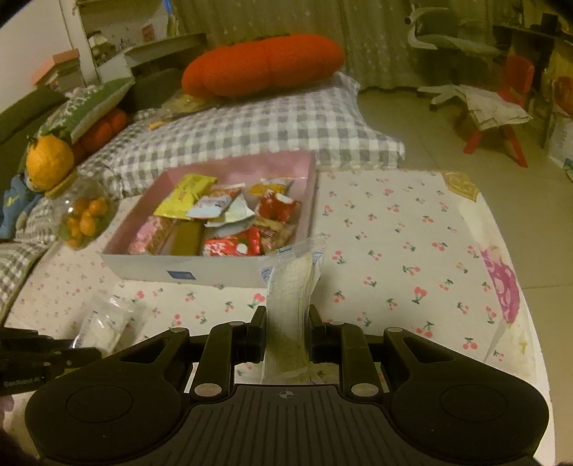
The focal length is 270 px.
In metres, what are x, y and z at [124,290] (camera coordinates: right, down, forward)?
(-0.212, 0.056, 0.299)

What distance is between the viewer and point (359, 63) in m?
1.536

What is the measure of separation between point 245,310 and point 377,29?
1990 millimetres

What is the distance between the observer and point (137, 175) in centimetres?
44.4

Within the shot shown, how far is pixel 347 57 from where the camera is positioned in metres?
1.523

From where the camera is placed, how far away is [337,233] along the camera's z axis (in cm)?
29.8

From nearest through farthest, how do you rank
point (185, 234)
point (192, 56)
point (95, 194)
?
point (185, 234)
point (95, 194)
point (192, 56)

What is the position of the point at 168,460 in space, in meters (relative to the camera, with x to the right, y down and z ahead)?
(-0.021, 0.038, 0.033)

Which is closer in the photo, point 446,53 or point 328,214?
point 328,214

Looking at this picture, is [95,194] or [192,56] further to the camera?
[192,56]

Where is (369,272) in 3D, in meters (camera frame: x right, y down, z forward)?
(0.080, 0.025, 0.252)

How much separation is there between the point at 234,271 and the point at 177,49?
1883mm

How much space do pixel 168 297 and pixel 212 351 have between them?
23.0 cm

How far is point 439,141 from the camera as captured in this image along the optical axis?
105.6 centimetres

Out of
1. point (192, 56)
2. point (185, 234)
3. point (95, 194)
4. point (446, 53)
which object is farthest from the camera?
point (192, 56)

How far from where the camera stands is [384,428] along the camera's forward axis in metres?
0.043

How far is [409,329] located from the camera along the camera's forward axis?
20.1 cm

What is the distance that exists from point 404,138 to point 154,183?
44.99 inches

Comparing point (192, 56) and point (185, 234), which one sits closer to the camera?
point (185, 234)

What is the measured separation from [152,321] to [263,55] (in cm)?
47.7

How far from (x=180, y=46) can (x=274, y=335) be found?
201.2 centimetres

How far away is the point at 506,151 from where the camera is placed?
923 millimetres

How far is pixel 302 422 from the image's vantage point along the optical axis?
0.151 feet
